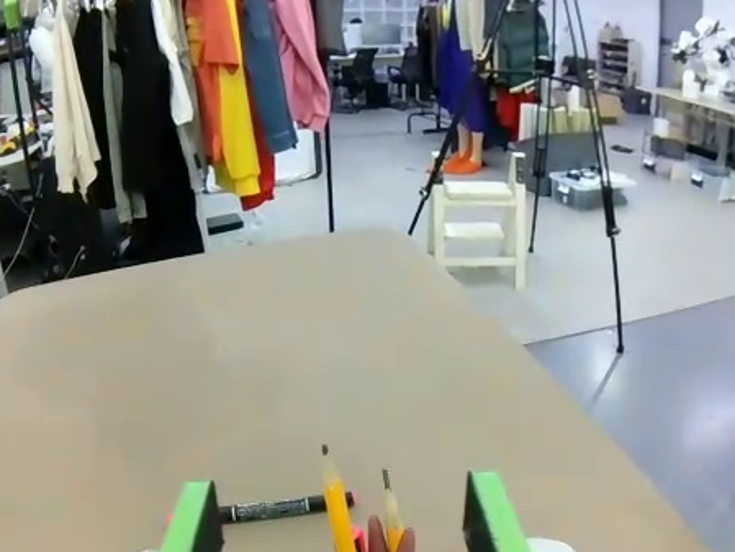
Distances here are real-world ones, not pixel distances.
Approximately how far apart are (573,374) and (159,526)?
205.1 centimetres

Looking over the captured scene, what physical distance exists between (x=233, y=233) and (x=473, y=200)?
1.472 m

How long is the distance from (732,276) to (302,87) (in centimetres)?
262.4

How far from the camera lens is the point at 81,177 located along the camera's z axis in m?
1.676

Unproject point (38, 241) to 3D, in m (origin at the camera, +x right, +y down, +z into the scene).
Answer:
(-1.873, -0.232, 3.047)

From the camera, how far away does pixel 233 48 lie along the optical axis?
161.5 cm

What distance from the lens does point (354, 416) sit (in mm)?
492

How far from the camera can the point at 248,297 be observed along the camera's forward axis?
703mm

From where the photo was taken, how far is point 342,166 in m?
4.852

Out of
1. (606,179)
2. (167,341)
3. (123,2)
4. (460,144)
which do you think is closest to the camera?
(167,341)

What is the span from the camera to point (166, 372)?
1.842ft

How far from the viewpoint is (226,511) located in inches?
15.14

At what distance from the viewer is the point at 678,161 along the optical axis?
15.955 ft

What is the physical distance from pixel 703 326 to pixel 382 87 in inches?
182.35

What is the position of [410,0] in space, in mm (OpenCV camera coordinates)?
(478, -2936, 5884)

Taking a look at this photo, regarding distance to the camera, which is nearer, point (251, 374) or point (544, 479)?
point (544, 479)

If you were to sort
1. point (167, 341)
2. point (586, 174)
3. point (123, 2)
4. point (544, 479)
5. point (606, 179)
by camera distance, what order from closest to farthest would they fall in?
point (544, 479) < point (167, 341) < point (123, 2) < point (606, 179) < point (586, 174)

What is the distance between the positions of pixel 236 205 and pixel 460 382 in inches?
131.12

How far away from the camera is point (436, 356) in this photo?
57.6 cm

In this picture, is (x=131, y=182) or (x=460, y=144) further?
(x=460, y=144)

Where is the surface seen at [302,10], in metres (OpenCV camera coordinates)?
(-0.192, -0.830, 1.724)

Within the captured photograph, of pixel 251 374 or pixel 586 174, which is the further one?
pixel 586 174

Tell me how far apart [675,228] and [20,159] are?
383.8 cm
